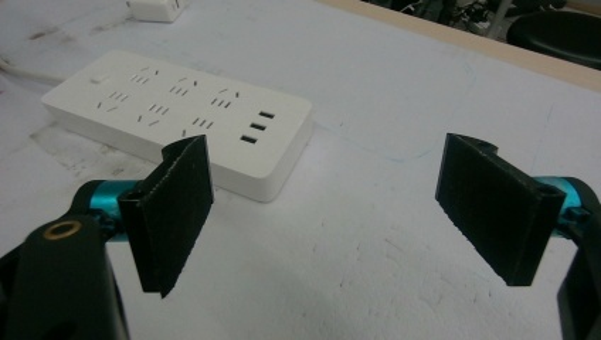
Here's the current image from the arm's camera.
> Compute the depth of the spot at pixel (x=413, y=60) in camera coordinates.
about 333 millimeters
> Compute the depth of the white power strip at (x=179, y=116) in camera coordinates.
about 237 millimeters
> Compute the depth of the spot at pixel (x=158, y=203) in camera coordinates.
about 75 millimeters
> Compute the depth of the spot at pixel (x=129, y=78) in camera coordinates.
about 269 millimeters
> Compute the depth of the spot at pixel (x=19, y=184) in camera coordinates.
about 234 millimeters
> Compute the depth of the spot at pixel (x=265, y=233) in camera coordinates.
about 207 millimeters
